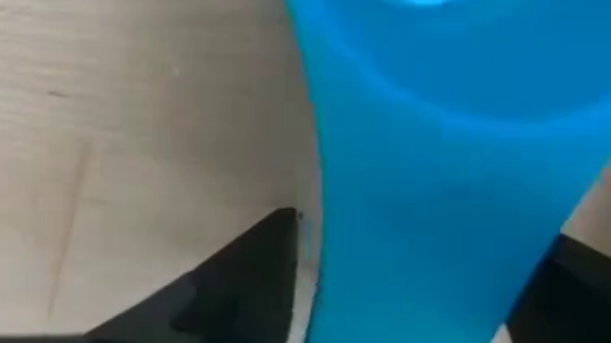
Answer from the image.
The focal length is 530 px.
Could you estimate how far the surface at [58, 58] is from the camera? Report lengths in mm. 89 millimeters.
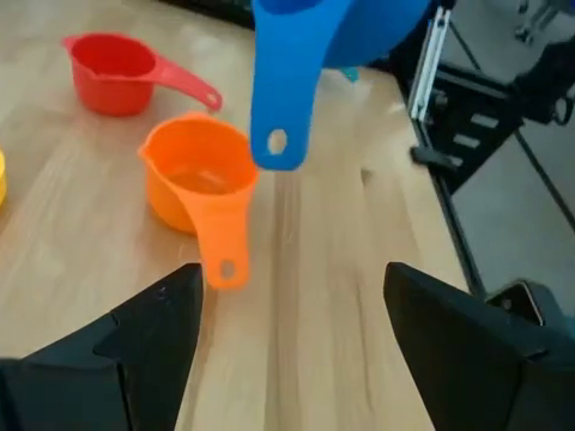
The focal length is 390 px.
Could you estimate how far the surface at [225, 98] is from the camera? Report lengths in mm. 427 millimeters.
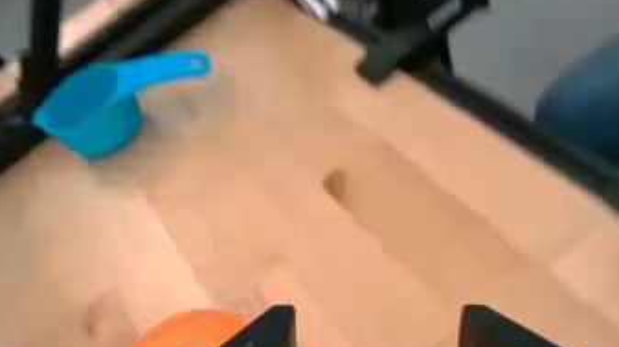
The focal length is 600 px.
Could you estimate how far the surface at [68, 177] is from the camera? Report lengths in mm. 483 millimeters.
